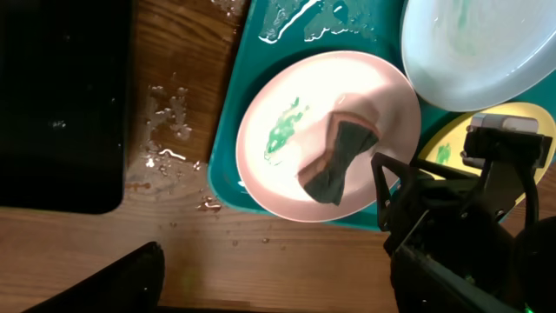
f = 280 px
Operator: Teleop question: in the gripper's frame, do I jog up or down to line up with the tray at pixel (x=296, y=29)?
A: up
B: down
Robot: A
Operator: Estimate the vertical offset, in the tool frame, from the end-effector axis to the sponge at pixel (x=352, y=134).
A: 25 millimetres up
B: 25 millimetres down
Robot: B
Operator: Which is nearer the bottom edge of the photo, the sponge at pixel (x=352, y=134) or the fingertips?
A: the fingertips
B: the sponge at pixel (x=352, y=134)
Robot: A
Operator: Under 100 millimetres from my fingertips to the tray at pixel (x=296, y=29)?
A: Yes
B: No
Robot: B
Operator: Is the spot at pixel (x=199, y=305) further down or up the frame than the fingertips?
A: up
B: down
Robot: B
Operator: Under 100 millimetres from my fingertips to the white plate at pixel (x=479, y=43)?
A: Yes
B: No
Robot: B
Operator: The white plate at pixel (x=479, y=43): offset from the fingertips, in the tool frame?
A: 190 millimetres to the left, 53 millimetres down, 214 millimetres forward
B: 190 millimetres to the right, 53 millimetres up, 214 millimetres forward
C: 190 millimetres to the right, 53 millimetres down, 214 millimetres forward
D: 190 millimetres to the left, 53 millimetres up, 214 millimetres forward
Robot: B
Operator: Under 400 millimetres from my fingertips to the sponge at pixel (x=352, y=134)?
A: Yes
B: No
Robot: A
